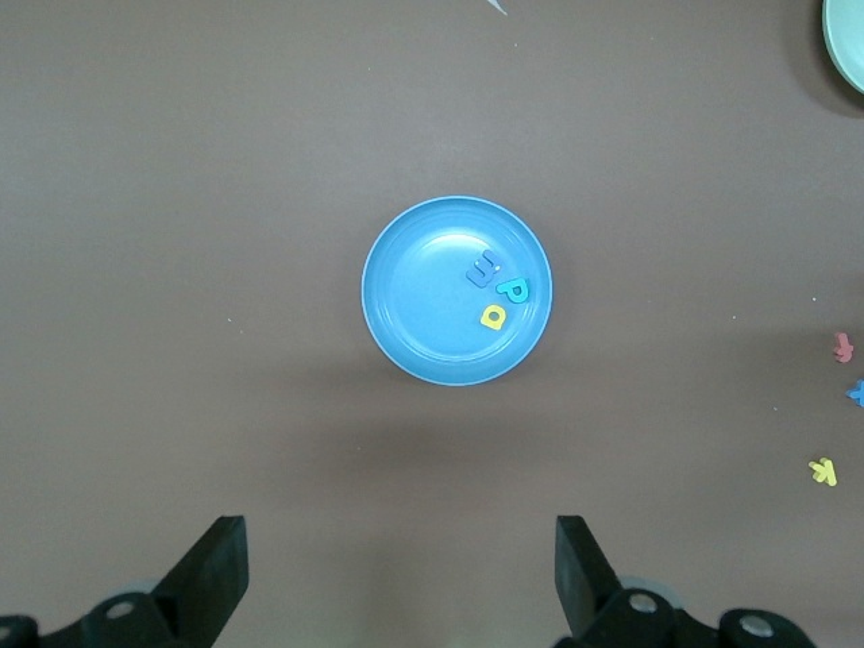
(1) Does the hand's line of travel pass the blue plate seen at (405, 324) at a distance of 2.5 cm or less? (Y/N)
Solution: N
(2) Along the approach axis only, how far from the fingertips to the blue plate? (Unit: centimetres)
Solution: 40.2 cm
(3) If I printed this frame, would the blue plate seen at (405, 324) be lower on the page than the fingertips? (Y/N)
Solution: N
